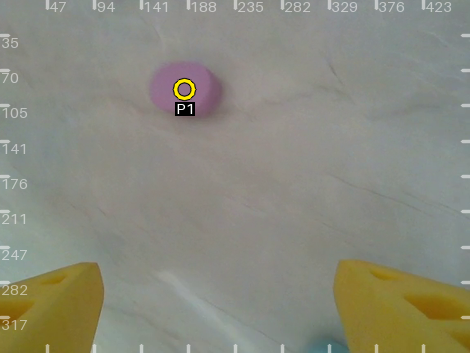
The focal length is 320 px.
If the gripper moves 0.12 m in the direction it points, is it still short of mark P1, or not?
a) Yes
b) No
a

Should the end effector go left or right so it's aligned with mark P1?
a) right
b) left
b

